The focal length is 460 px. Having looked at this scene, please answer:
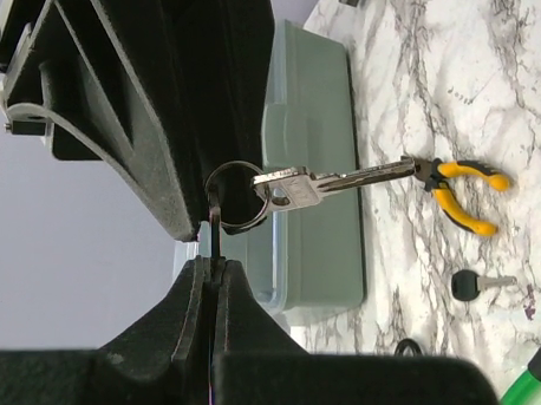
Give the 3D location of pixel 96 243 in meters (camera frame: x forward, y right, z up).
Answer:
(0.740, -0.286, -0.068)

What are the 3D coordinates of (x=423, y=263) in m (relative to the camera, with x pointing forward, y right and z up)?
(0.469, 0.151, -0.061)

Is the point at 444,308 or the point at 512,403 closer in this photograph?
the point at 512,403

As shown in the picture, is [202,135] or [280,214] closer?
[202,135]

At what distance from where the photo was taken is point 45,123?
0.744ft

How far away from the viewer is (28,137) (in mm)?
755

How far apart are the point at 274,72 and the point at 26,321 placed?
1.725 feet

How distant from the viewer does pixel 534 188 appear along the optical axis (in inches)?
13.93

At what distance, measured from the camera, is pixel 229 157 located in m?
0.13

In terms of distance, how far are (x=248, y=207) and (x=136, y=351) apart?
0.197ft

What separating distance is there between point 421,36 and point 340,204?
21.3 centimetres

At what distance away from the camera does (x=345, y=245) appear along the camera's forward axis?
57.2cm

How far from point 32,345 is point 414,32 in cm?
68.2

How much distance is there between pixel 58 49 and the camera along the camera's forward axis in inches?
5.99

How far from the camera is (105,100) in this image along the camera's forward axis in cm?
13.4

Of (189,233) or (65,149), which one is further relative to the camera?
(65,149)

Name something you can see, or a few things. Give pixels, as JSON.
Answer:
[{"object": "metal key ring", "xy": [236, 196]}, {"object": "plain silver key", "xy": [328, 180]}]

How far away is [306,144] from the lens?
0.59 m
